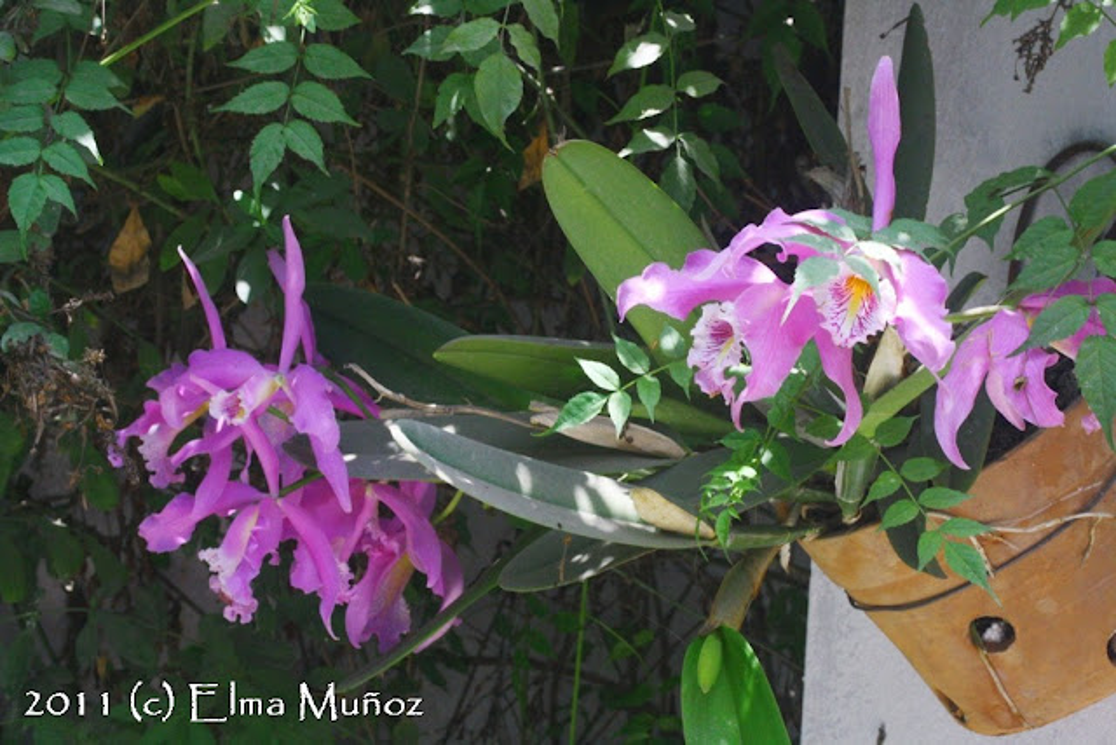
What is the length of the orchid petal at x=883, y=140 at its widest or tallest, whichever is longer?
Answer:
About 2.8 inches.
Looking at this picture, how long is the thick green orchid leaf at x=489, y=431?
Answer:
About 7.3 inches.
How broad is the small green leaflet at x=497, y=91?
Answer:
About 0.9 inches.
Planning a pinch grasp on the yellow withered leaf at x=129, y=255: how wide is it?
Answer:
About 1.0 inches.
Camera distance of the thick green orchid leaf at x=489, y=431?
Answer:
About 43.8 inches.
